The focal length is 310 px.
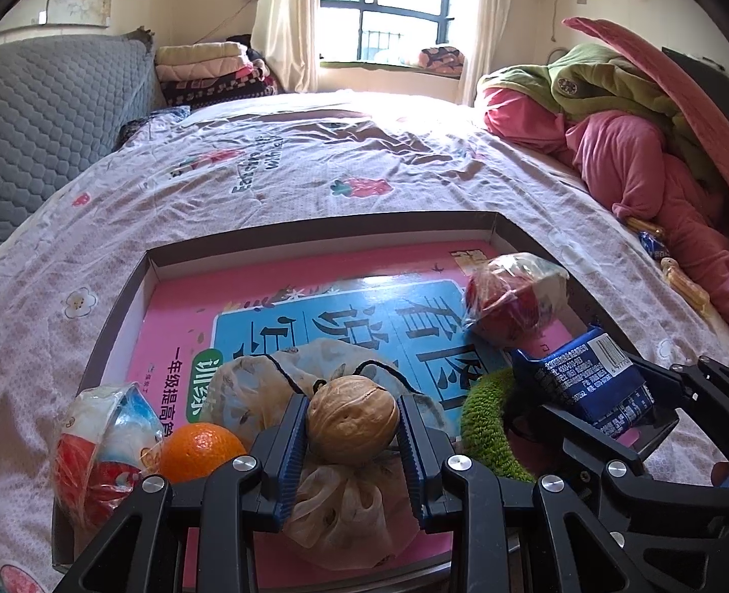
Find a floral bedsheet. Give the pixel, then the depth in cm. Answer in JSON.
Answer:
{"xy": [309, 169], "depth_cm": 39.1}

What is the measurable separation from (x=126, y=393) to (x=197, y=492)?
0.061m

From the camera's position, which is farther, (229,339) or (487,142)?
(487,142)

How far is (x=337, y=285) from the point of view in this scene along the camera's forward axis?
0.215 m

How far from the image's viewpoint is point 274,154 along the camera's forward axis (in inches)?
16.99

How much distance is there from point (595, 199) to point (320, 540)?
0.712 meters

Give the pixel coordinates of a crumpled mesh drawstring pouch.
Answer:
[345,512]

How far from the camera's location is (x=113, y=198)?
33.1 cm

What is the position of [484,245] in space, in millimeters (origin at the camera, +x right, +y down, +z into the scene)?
(107, -47, 261)

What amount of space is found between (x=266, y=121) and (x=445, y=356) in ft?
2.398

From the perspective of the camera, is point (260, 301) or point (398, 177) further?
point (398, 177)

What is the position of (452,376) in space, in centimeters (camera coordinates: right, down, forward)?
(4.7, 4.2, 15.7)

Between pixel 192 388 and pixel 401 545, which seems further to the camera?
pixel 192 388

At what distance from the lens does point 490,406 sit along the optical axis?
11.8 cm

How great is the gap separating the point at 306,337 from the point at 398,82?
2879mm

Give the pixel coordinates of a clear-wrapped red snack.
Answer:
[512,300]

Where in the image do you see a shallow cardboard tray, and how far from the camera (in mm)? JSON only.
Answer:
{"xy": [123, 306], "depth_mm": 162}

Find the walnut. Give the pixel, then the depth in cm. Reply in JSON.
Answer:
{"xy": [352, 415], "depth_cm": 9.7}

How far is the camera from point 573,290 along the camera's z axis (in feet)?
0.605

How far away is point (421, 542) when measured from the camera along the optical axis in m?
0.092

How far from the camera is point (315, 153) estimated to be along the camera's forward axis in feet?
1.447

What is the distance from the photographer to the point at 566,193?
1.275 feet

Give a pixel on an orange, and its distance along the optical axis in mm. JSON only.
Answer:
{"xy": [201, 452], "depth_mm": 84}
